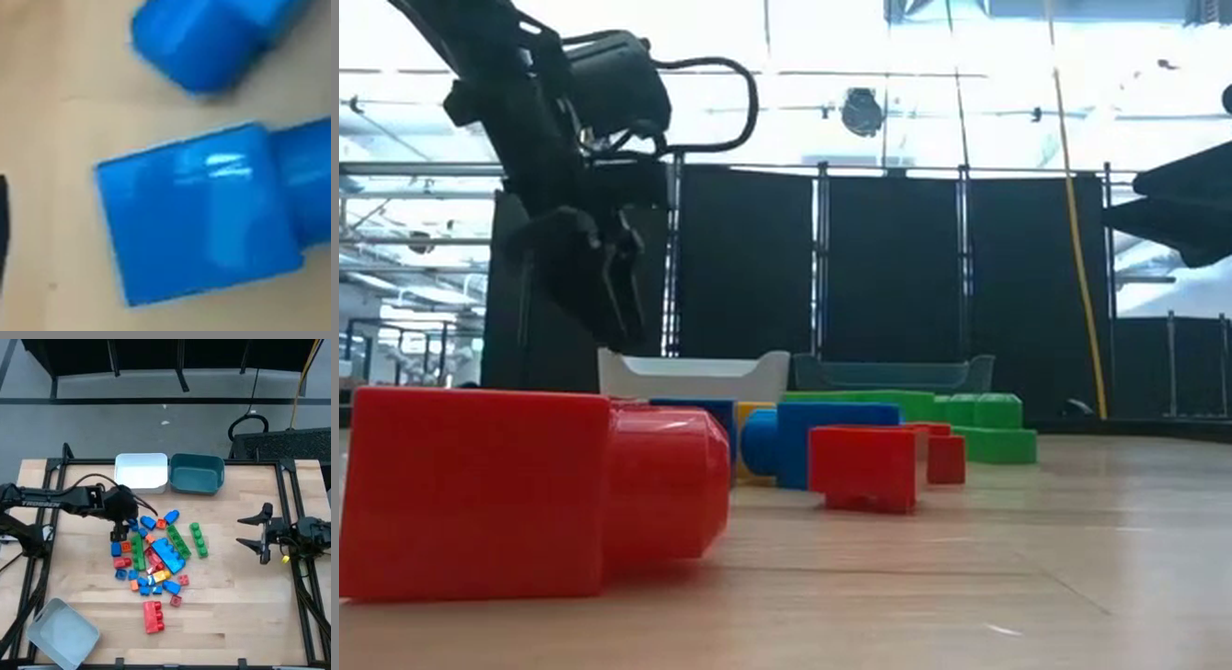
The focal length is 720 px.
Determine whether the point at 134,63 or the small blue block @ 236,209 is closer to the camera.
small blue block @ 236,209
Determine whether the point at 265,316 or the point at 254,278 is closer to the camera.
point at 254,278
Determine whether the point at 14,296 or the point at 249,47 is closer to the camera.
point at 249,47
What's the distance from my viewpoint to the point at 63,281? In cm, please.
19.5
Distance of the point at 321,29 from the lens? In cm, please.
18.0
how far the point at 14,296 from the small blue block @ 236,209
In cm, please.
7.7
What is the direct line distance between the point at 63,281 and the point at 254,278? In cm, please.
6.2
